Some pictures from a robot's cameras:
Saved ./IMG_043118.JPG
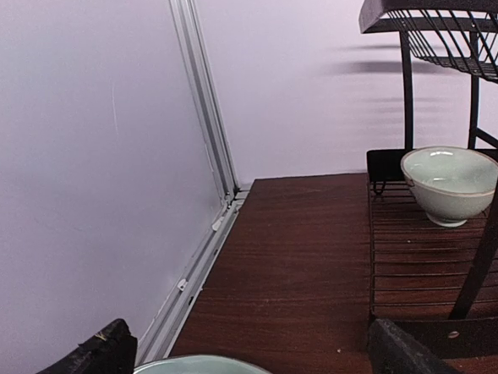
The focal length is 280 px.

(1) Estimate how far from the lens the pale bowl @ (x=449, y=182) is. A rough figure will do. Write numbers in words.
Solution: Twenty-six centimetres
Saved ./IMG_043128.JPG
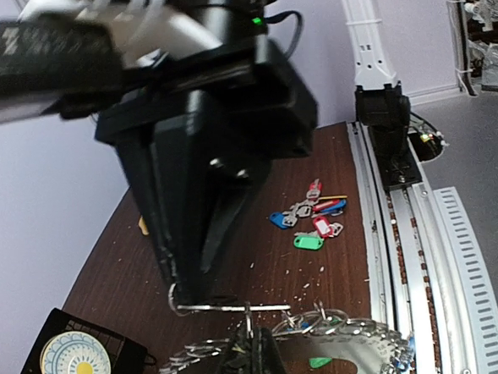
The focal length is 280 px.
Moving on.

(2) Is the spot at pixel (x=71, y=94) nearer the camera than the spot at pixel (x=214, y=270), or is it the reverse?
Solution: The spot at pixel (x=71, y=94)
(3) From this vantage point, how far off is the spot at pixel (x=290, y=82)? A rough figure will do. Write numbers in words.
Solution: Ten centimetres
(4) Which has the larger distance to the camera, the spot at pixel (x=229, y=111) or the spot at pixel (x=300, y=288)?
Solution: The spot at pixel (x=300, y=288)
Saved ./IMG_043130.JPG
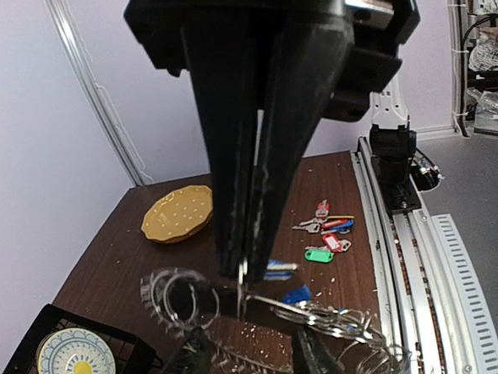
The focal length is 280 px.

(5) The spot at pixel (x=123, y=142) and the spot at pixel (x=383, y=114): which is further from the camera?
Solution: The spot at pixel (x=123, y=142)
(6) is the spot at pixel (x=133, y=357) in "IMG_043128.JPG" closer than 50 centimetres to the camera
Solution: Yep
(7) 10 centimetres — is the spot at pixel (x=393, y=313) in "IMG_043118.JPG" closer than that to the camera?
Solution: Nope
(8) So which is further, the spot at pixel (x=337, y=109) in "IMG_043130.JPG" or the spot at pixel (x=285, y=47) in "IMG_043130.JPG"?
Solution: The spot at pixel (x=337, y=109) in "IMG_043130.JPG"
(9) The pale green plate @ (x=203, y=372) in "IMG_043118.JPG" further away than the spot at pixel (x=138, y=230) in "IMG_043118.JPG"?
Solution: Nope
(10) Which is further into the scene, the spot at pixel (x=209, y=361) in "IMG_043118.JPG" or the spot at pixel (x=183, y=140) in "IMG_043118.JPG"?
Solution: The spot at pixel (x=183, y=140) in "IMG_043118.JPG"
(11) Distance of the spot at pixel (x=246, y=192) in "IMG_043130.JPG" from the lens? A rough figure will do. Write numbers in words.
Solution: Eight centimetres
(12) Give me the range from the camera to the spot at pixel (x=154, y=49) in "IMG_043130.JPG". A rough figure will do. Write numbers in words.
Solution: Nine centimetres
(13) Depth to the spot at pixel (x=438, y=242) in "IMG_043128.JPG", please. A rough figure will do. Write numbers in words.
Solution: Thirty-two centimetres
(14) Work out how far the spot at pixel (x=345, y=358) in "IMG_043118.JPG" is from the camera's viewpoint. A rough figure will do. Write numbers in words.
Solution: Nineteen centimetres
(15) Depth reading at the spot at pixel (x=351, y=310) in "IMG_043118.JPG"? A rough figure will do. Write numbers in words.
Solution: Twenty-three centimetres
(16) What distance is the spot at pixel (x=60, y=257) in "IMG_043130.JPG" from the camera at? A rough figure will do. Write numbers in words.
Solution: Sixty centimetres
